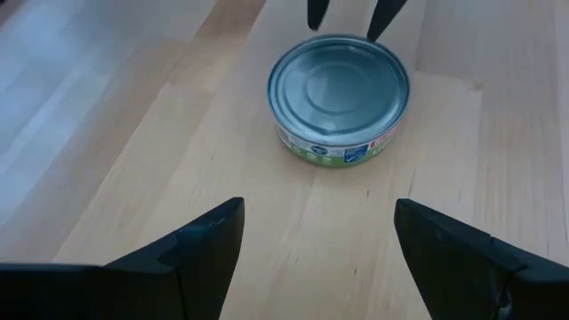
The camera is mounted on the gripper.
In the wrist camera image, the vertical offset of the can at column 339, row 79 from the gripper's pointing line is 1.7 inches up.
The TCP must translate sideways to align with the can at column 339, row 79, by 0.9 inches right.
